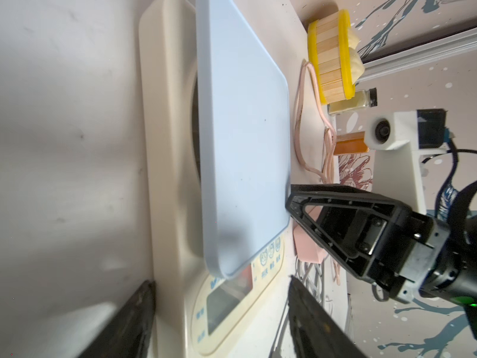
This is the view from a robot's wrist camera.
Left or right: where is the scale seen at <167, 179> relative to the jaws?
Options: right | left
left
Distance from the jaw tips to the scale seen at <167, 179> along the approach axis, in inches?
0.6 inches
